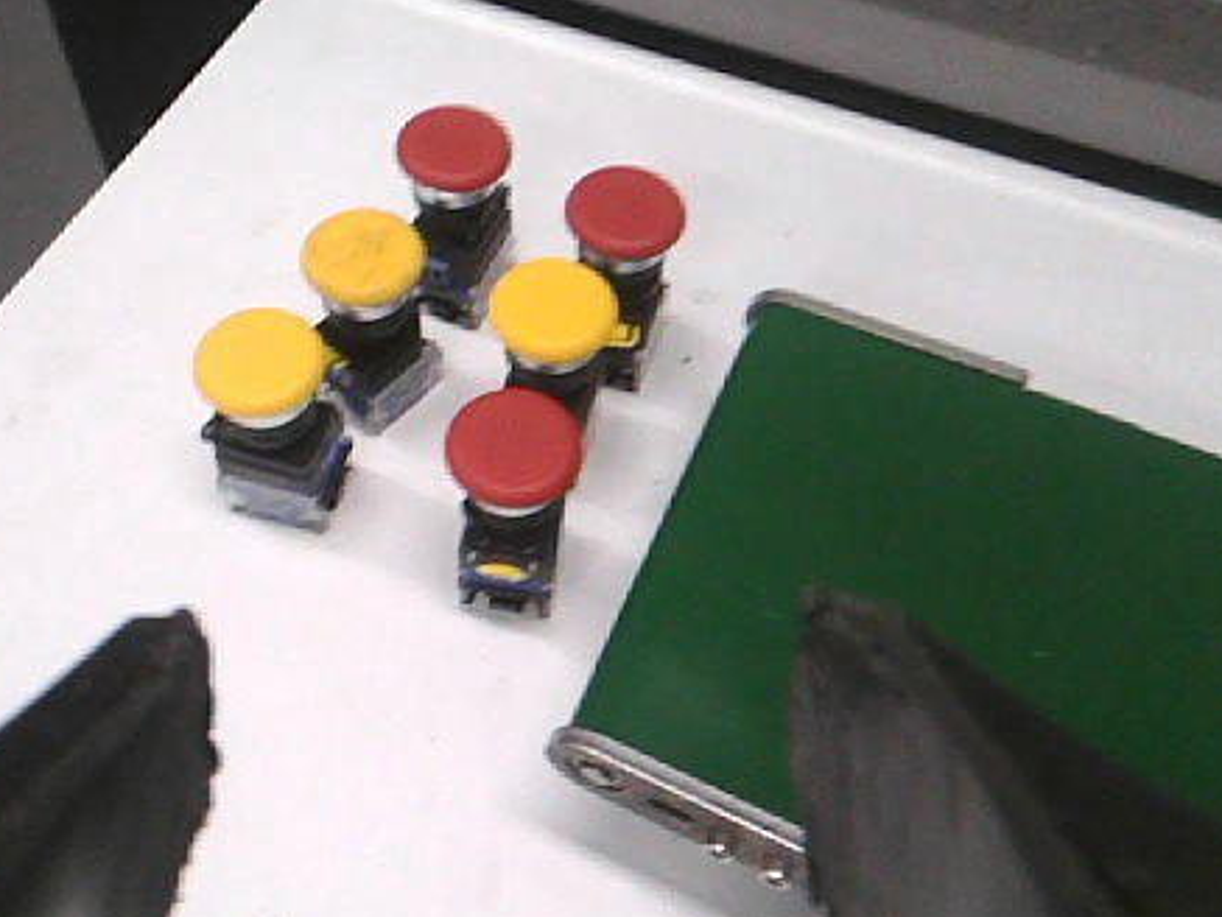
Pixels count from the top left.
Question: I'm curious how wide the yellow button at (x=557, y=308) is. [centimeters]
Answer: I'd say 3.7 cm.

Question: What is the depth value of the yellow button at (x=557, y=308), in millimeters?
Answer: 400 mm or so.

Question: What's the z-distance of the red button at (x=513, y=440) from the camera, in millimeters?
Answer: About 373 mm from the camera.

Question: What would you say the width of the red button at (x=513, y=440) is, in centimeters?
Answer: About 3.7 cm.

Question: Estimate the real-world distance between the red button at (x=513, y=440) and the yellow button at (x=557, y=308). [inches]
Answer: Around 1.9 in, point to point.

